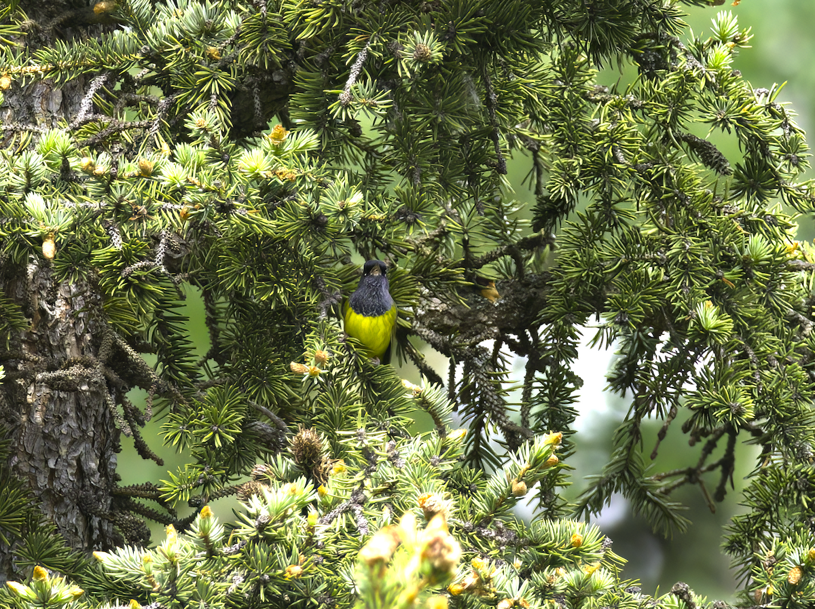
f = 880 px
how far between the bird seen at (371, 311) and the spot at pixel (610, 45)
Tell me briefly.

About 34.6 cm.

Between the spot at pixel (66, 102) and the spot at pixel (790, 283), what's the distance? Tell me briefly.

About 63.5 cm, straight-line.

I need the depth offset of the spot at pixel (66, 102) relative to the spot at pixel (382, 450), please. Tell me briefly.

It's 20.2 cm deeper.

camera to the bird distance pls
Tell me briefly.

The depth is 88.1 cm.

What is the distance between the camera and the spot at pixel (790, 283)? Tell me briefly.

68.7 cm.

